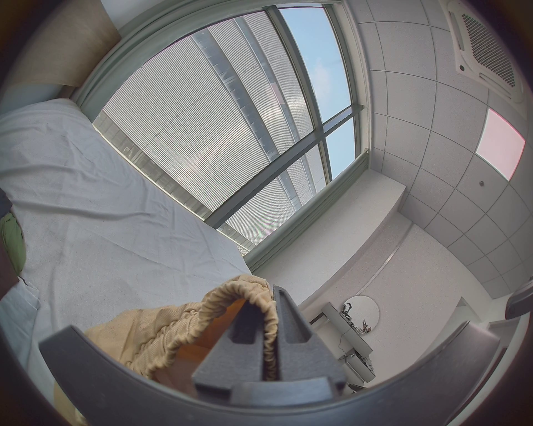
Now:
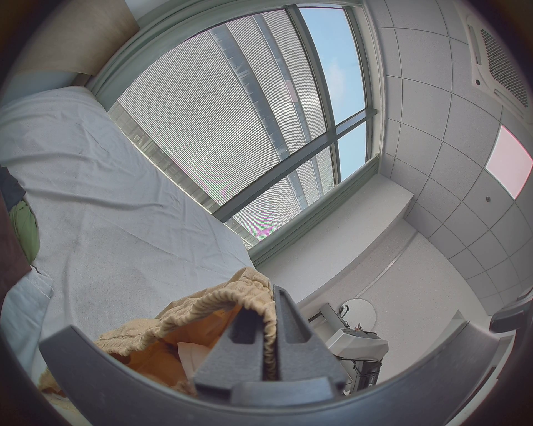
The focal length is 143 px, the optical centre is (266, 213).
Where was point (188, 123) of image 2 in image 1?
[173, 129]
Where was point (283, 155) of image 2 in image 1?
[273, 157]
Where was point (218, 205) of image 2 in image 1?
[210, 211]
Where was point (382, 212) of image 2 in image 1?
[376, 207]
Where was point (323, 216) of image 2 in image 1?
[317, 215]
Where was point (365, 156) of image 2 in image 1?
[354, 152]
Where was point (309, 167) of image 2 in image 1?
[299, 167]
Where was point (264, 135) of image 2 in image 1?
[253, 139]
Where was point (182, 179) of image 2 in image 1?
[175, 189]
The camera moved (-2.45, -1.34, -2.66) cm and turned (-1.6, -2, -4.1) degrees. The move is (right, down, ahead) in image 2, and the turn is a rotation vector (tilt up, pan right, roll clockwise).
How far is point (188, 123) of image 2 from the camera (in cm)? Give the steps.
Match in image 1: (173, 129)
Lens distortion: too large to triangulate
Depth ≈ 87.7 cm
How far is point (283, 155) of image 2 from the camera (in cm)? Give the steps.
Match in image 1: (273, 157)
Lens distortion: small
With the camera's turn undone = (273, 157) rotated by (1.6, 2, 4.1) degrees = (282, 153)
Parallax in y = 153 - 155 = -2 px, too small to triangulate
Depth ≈ 148.3 cm
